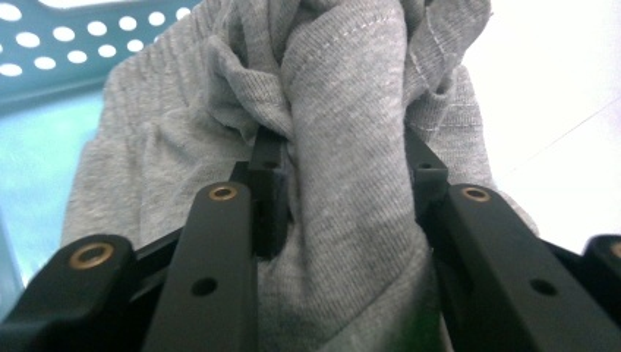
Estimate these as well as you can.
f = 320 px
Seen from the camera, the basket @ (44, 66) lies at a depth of seven inches.
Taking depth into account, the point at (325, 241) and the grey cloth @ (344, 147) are one inch apart.
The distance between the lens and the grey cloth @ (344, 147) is three inches.
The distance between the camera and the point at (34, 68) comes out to seven inches.
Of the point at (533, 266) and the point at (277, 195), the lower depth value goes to the point at (533, 266).
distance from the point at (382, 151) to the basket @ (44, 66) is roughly eight inches
